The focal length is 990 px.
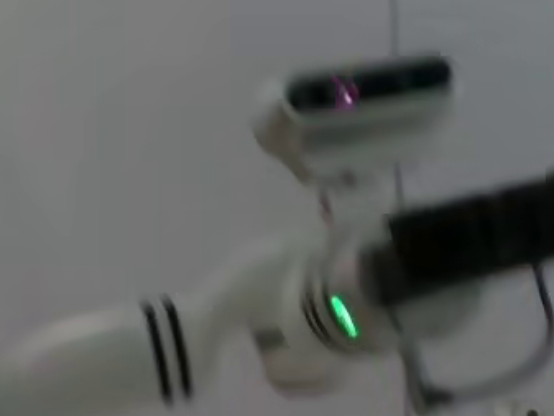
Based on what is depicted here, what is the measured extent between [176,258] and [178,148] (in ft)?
0.294

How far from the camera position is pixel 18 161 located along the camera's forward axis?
796mm

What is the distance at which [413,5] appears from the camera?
2.697 ft

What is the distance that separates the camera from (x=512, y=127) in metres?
0.830

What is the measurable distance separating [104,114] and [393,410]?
340 millimetres

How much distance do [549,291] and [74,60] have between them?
0.434 meters

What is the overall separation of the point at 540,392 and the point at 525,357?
0.032 meters

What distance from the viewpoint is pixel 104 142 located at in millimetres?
802

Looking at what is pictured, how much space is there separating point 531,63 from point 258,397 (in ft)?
1.159

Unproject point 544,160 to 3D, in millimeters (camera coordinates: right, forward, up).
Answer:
(220, 833, 39)

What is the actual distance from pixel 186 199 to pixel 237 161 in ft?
0.170

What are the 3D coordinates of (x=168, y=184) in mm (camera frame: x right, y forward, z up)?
(-88, 806, 19)

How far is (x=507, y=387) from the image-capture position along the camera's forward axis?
83.7 cm

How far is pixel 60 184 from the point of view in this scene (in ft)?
2.621

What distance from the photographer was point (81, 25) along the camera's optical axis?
80.0 cm

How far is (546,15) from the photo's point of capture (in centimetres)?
83.1

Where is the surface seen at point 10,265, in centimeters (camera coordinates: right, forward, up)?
(-21.5, 79.5, -4.6)

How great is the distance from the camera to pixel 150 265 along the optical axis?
80.5cm
